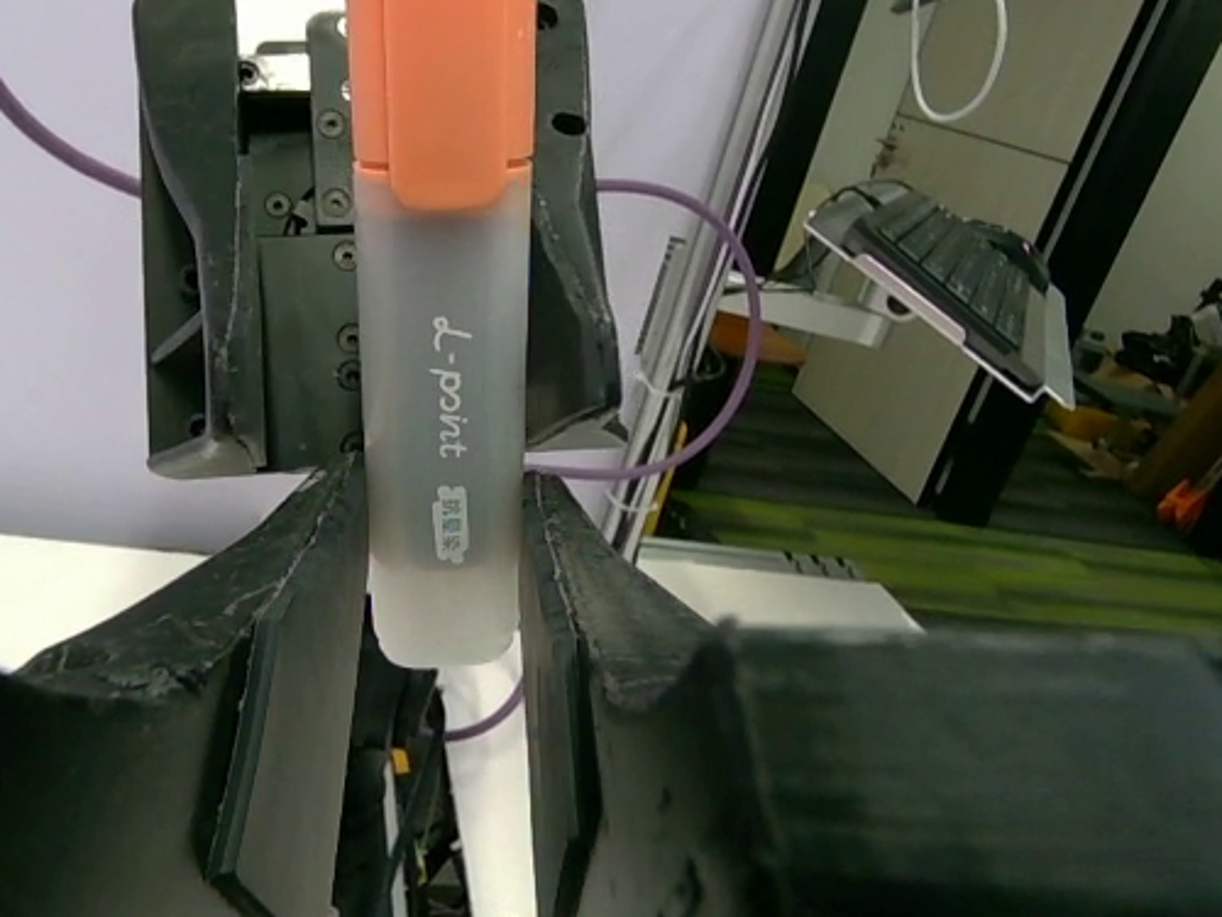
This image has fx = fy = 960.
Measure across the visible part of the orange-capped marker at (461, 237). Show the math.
Actual span ≈ 2.3 cm
Edge pixels: (358, 237), (529, 237)
Apparent span = 529 - 358 = 171 px
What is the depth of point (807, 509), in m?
2.955
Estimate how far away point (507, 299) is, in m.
0.133
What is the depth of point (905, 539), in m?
2.929
